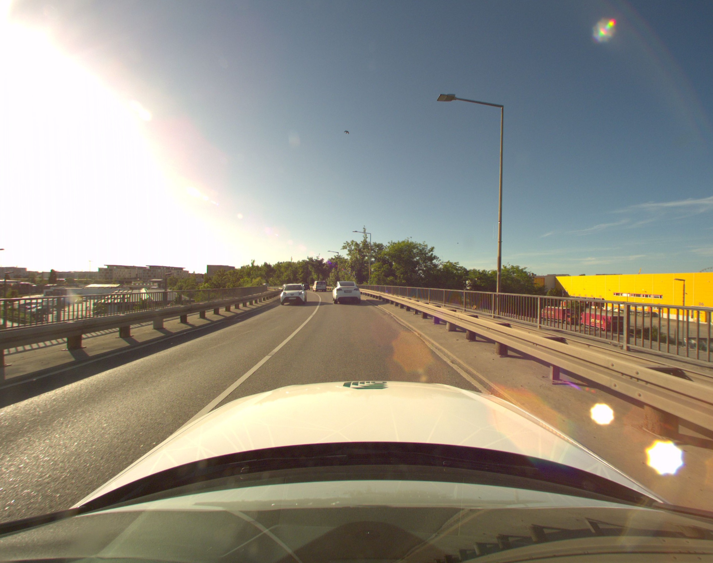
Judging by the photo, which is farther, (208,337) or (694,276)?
(694,276)

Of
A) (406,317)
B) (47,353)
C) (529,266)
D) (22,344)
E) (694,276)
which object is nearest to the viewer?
(22,344)

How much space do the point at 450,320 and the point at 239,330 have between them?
22.0 feet

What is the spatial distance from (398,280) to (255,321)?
2742cm

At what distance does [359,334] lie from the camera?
25.2ft

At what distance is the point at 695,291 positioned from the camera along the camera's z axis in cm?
7424

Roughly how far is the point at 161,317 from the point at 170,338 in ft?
3.84

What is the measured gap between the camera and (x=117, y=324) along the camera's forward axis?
6.84 metres

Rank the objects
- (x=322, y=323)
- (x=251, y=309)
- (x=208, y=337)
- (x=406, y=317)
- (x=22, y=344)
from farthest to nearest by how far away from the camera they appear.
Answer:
1. (x=251, y=309)
2. (x=406, y=317)
3. (x=322, y=323)
4. (x=208, y=337)
5. (x=22, y=344)

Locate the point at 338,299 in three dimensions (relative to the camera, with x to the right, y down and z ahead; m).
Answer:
(-1.59, 1.32, 18.22)

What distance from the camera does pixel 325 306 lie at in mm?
17408

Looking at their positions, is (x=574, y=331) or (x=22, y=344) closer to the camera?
(x=22, y=344)

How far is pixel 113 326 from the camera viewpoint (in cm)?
670

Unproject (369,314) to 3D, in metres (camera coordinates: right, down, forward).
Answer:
(0.36, 1.63, 12.89)

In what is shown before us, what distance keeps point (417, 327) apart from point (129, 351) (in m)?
7.53

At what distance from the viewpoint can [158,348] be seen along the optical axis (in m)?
6.69

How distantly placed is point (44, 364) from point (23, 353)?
129 cm

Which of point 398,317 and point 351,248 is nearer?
point 398,317

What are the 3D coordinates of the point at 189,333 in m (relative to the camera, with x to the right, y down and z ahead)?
(-5.43, 1.67, 8.41)

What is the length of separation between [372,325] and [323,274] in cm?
5698

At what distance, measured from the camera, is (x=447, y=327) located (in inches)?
307

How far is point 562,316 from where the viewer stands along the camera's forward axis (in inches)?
280

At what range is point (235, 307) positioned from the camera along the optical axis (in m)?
15.8
